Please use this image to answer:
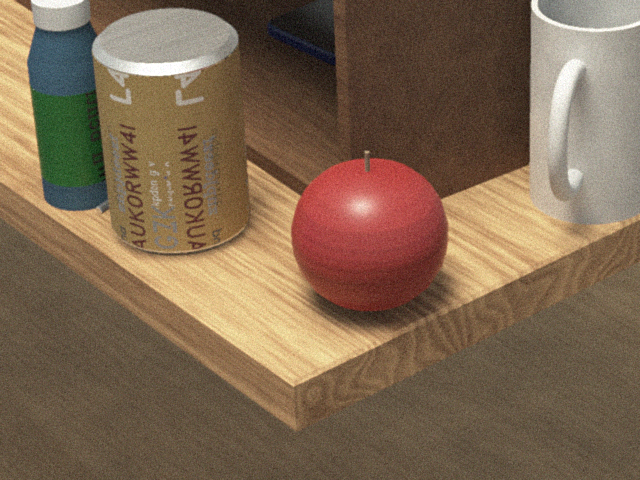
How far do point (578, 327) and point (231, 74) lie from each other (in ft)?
3.71

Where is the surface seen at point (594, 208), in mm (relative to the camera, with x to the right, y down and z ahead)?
(143, -16, 1073)

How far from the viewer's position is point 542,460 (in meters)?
1.92

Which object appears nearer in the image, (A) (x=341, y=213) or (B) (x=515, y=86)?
(A) (x=341, y=213)

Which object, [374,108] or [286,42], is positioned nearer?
[374,108]

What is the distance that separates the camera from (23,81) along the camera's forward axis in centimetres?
125.5

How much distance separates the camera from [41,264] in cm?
226.3

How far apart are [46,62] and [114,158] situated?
0.07 m

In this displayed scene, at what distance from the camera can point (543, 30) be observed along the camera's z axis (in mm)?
1039

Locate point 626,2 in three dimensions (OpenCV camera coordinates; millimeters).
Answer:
(160, -124, 1074)

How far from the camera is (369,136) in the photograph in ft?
3.48

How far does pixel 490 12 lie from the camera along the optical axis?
1073 millimetres

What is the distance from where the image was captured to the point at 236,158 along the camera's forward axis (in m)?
1.06

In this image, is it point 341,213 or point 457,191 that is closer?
point 341,213

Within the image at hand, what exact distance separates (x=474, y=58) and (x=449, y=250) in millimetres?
103

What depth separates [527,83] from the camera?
111.0cm

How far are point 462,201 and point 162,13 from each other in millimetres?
189

